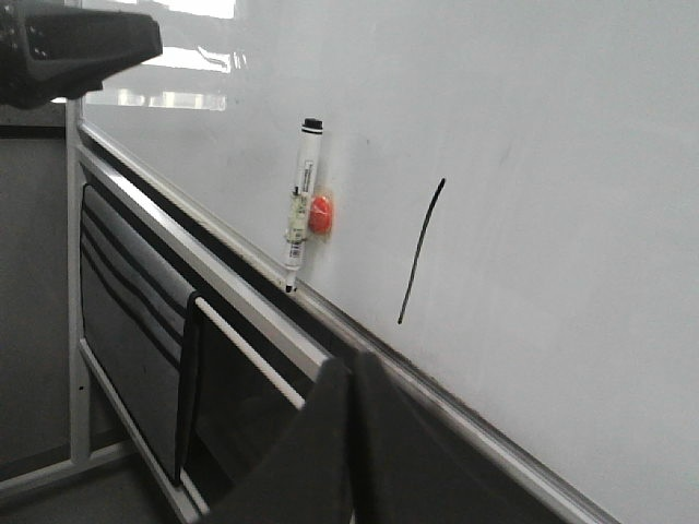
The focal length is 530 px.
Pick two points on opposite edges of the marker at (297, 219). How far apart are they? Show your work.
True size: about 13.8 cm
Opposite edges: (287, 292), (313, 119)
Size in the image = sqrt((313 - 287)^2 + (292 - 119)^2) = 175 px
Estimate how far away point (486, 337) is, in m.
0.307
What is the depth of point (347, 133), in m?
0.376
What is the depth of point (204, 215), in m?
0.557
